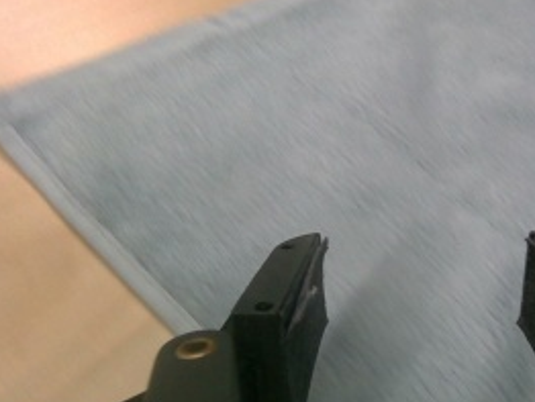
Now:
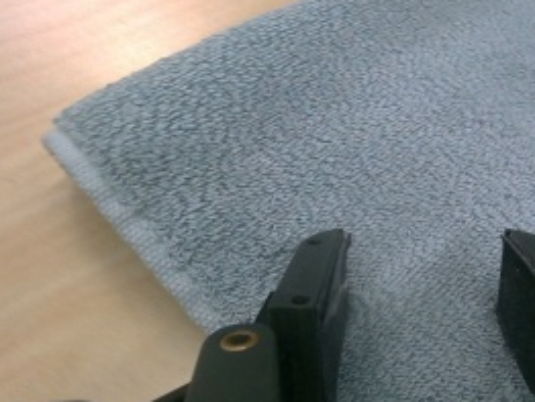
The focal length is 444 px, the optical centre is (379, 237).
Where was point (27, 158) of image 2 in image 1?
out of view
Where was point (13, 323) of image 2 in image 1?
out of view
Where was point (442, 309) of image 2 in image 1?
hidden
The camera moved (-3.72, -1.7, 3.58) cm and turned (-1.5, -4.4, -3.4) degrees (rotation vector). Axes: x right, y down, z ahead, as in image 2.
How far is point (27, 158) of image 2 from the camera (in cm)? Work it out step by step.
Same point in image 1: out of view, so can't triangulate
Estimated depth ≈ 12.4 cm
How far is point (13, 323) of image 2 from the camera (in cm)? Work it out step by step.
Same point in image 1: out of view, so can't triangulate
Estimated depth ≈ 10.1 cm
